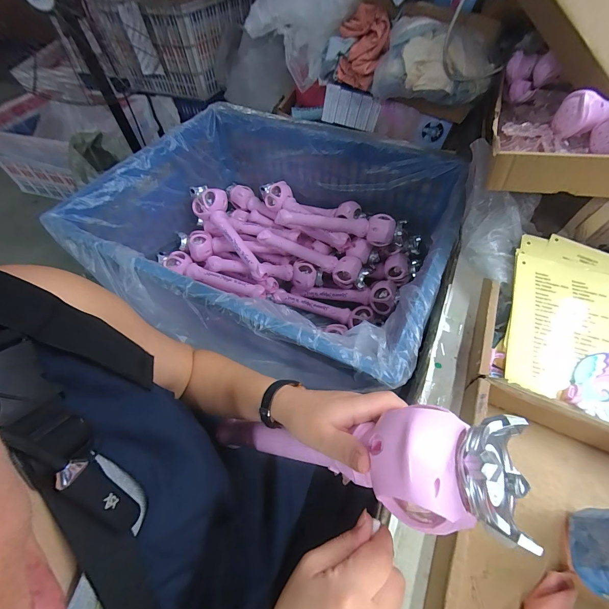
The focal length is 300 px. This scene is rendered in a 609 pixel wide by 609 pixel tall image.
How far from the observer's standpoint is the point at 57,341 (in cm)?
18.7

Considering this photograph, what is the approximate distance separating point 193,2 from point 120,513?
5.957 feet

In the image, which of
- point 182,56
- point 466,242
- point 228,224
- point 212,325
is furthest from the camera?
point 182,56

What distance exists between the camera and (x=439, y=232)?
62.0 centimetres

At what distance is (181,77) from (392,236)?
1521 mm

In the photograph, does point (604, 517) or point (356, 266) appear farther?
point (356, 266)

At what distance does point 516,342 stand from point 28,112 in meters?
2.443

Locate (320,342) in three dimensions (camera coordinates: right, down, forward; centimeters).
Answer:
(2.4, 5.7, 44.8)

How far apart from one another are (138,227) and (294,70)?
1.916 ft

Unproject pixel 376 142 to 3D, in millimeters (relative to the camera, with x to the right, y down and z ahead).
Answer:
(185, -419, 770)

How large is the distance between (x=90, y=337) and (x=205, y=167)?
905mm

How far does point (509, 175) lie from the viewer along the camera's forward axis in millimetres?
426

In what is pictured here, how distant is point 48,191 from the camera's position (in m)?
1.762

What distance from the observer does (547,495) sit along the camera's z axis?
1.137 ft

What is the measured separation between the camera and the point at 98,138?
121.4 centimetres

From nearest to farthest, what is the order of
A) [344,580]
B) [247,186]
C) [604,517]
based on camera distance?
[344,580]
[604,517]
[247,186]

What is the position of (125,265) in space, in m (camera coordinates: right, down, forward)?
(-0.340, -0.074, 0.568)

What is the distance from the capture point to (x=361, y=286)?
0.866 metres

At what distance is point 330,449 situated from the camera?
9.89 inches

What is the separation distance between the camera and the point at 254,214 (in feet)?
3.457

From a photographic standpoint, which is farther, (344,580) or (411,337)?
(411,337)

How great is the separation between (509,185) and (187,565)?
23.42 inches
